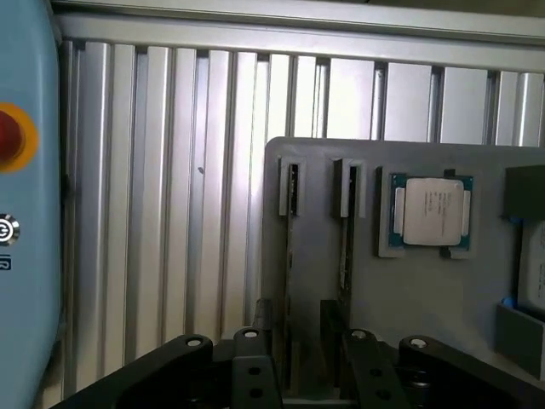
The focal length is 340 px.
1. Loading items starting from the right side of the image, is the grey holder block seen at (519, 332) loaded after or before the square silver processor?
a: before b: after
a
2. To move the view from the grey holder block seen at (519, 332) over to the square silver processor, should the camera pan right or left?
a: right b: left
b
